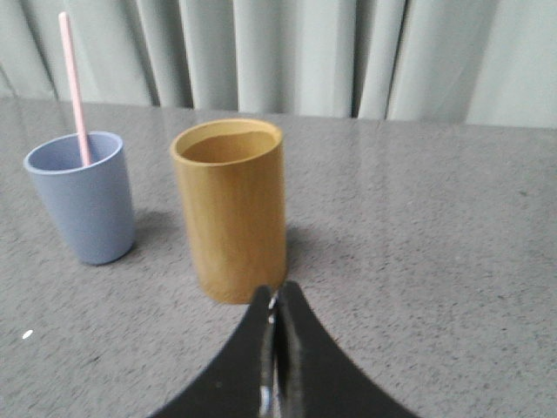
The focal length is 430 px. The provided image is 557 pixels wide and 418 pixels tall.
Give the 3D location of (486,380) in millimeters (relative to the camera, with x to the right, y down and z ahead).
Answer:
(137, 119, 282)

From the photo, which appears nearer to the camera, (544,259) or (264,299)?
(264,299)

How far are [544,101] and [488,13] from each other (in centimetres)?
14.3

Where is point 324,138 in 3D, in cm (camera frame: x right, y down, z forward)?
(7.0, -8.6, 61.4)

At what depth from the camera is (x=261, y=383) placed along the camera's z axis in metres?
0.07

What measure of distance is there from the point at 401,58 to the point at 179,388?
52.0 cm

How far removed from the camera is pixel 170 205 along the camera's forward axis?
1.589 feet

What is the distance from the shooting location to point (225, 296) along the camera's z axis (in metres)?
0.35

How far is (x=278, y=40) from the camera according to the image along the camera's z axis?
67.0 cm

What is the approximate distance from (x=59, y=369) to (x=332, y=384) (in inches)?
11.91

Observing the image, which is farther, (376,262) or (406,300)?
(376,262)

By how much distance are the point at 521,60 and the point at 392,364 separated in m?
0.49

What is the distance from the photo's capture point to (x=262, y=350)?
3.18 inches

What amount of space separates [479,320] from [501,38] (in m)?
0.43

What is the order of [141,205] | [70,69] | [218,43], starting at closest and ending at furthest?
[70,69] < [141,205] < [218,43]

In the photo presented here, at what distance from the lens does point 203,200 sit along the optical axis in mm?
298

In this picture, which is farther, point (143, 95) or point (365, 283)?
point (143, 95)

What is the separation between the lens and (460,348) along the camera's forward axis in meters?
0.30

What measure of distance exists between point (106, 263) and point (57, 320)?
0.07 m

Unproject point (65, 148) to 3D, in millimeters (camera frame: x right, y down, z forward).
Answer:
(-192, -46, 395)

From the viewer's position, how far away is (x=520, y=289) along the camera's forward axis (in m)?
0.35

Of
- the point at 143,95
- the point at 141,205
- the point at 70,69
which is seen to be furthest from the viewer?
the point at 143,95

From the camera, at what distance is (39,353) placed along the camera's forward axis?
31.9 centimetres
